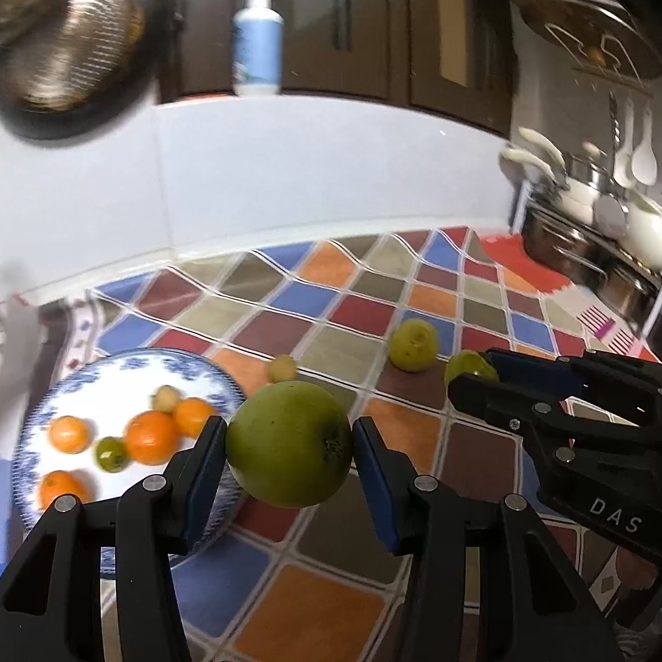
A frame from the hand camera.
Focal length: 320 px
If a sheet were pulled sideways across the picture so it covered the yellow-green fruit seen at [414, 343] before the large green fruit seen at [288, 444], which side would it come from, right or left? right
A scan reads the image's pixels row by row starting from the top. Which does it reach first, the large green fruit seen at [288, 444] or the yellow-green fruit seen at [414, 343]? the yellow-green fruit
Which side of the yellow-green fruit seen at [414, 343], right or left from the camera's view, can a gripper come in from sideways with no risk of bumping the large green fruit seen at [288, 444]? right
